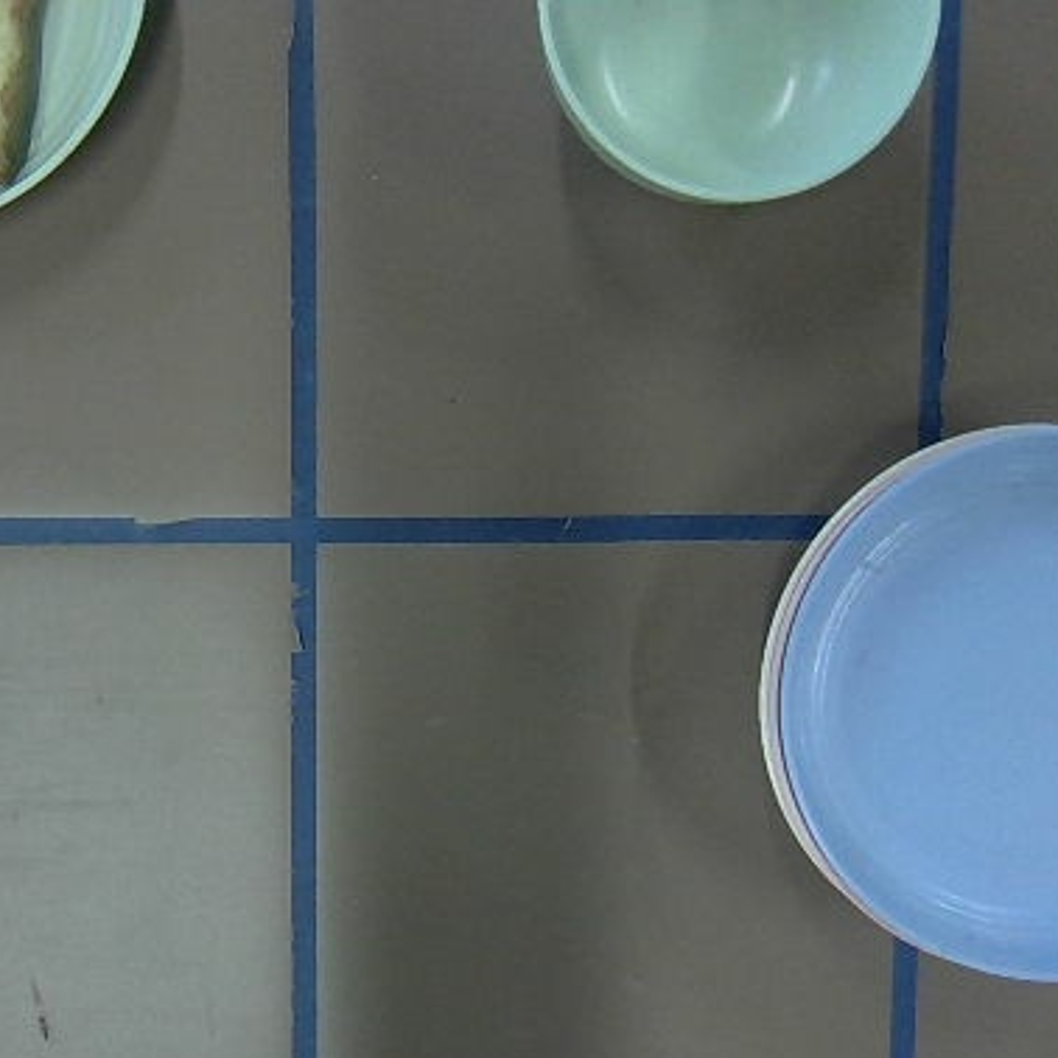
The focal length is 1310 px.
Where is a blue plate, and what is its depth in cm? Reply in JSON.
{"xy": [1003, 687], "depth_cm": 50.5}
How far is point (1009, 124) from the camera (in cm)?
48.8
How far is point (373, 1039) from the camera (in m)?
0.529
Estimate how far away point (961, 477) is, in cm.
48.4
